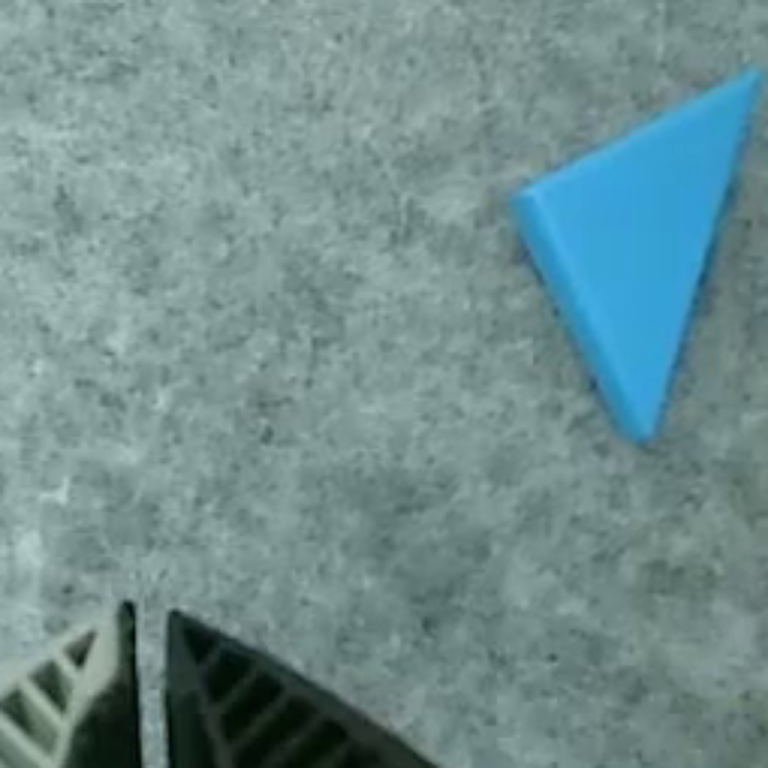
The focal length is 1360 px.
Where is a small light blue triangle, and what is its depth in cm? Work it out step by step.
Location: (640, 248)
Endpoints: (512, 200), (705, 258)
Apparent size = sqrt((705 - 512)^2 + (258 - 200)^2) = 202 px
True size ≈ 2.5 cm
Distance = focal length * true size / apparent size = 1360 * 2.5 / 202 = 16.8 cm
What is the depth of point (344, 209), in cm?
17.2
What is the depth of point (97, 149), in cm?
17.0
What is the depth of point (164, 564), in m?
0.17
